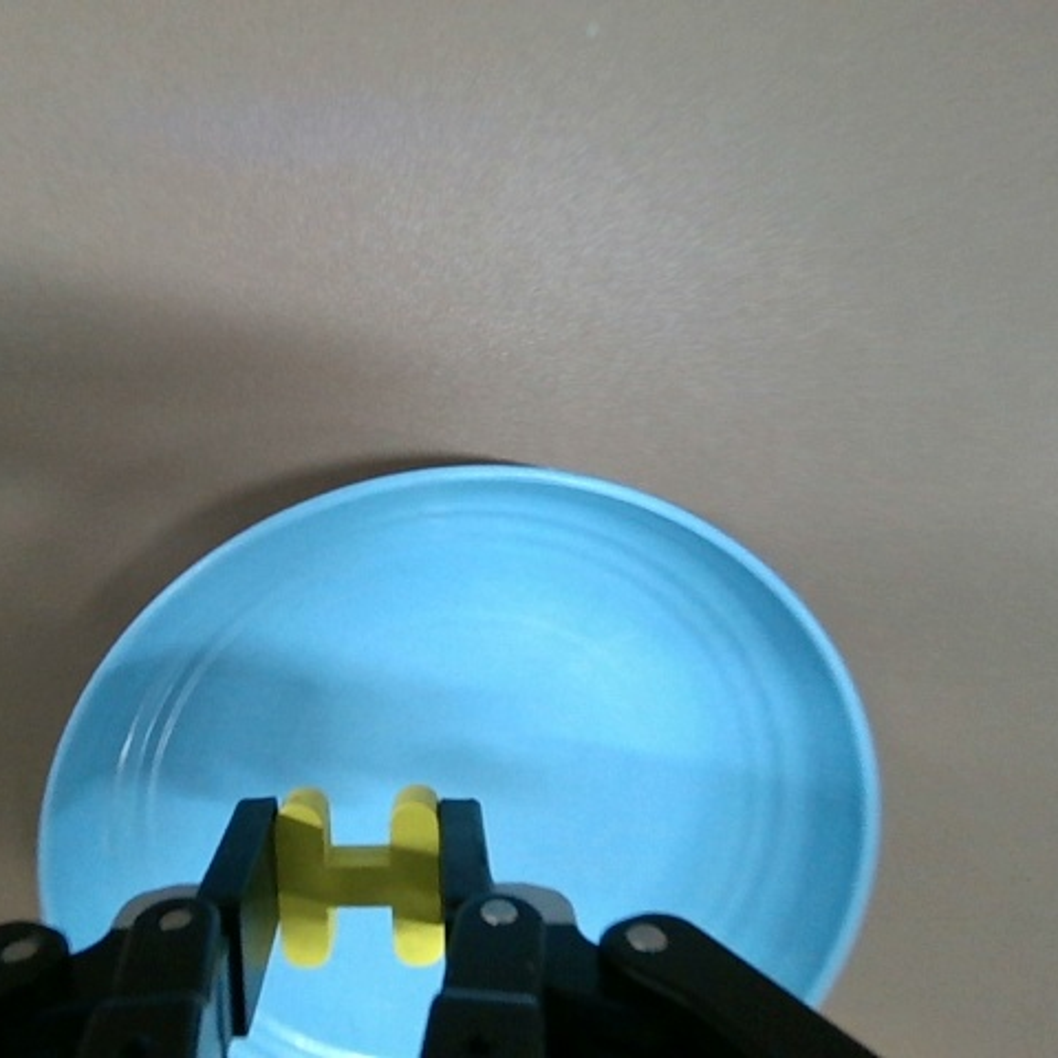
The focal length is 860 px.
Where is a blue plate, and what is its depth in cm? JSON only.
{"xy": [545, 644], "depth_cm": 20.7}
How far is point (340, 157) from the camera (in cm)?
18.1
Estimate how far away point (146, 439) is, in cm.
19.1
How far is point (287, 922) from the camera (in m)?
0.146
